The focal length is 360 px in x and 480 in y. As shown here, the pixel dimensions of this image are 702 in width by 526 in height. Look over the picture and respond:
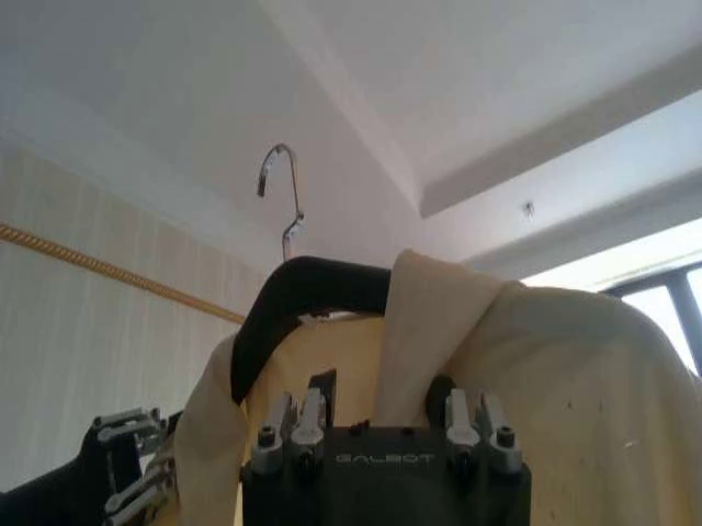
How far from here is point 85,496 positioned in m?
0.286

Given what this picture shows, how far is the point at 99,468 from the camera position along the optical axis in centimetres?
29.8

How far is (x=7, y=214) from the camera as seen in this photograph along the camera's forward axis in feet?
4.275

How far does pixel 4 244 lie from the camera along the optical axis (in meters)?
1.286

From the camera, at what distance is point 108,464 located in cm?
30.2

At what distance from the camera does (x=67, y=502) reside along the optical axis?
0.281 m
